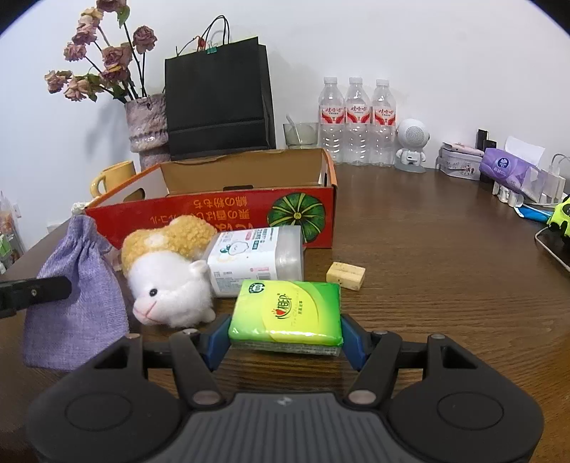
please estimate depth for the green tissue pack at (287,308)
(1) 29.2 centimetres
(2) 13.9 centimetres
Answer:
(2) 13.9 centimetres
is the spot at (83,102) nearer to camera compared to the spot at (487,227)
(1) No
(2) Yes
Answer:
(1) No
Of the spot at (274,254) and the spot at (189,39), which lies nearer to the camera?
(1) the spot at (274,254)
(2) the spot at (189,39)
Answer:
(1) the spot at (274,254)
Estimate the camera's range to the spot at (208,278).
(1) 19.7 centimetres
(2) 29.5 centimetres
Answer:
(1) 19.7 centimetres
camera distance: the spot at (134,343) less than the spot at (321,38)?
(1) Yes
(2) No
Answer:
(1) Yes
